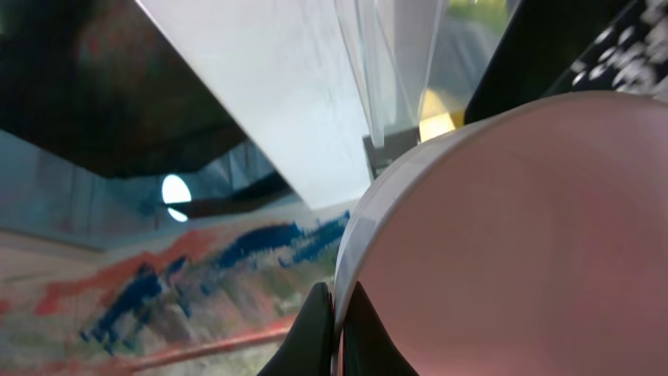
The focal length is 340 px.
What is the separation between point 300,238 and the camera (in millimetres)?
1309

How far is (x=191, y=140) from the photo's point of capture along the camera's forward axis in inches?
39.92

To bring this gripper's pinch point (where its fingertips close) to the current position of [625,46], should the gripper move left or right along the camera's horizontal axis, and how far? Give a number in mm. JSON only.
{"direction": "right", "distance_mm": 114}

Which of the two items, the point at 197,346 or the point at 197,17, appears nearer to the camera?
the point at 197,17

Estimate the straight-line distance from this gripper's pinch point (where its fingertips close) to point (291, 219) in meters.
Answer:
1.259

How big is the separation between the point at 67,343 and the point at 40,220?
1.689 feet

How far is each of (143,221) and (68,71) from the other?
2.869ft

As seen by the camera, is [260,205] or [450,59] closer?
[450,59]

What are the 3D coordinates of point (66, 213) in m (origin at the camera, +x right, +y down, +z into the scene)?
(-1.093, 0.111, 1.384)

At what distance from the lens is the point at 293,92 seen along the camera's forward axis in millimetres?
689

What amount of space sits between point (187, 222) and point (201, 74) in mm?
970

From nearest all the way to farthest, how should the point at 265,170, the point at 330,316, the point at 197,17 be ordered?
1. the point at 330,316
2. the point at 197,17
3. the point at 265,170

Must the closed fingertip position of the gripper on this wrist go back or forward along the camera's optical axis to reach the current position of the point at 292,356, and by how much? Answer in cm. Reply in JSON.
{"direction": "back", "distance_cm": 3.5}

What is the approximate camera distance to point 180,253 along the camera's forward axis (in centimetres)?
139.5

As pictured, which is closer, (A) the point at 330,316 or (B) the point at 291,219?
(A) the point at 330,316

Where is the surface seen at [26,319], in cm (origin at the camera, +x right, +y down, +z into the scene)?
(-131.6, 57.2, 145.2)

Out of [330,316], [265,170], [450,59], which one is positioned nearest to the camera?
[330,316]

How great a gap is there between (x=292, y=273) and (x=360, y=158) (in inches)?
21.16

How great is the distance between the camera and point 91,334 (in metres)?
1.370

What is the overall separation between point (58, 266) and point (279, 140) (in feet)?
4.419

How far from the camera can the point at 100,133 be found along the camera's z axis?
3.084ft

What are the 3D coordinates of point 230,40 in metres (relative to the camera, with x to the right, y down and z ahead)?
(-0.163, -0.237, 0.547)

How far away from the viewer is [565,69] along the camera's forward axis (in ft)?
0.542

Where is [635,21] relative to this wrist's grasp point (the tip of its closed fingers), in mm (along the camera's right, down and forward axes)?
(112, -95, 28)

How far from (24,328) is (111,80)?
134.8 centimetres

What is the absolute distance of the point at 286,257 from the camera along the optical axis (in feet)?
4.245

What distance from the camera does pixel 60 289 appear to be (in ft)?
4.793
